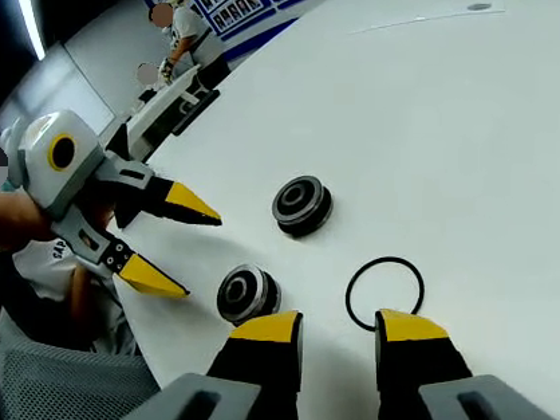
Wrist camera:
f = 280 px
Query: What depth would a depth sensor at the camera report for point [407, 321]?
Result: 87 mm.
Query: What depth would a depth sensor at the camera report for point [260, 334]?
Result: 90 mm.
Query: What depth would a depth sensor at the camera report for point [465, 43]?
Result: 232 mm.
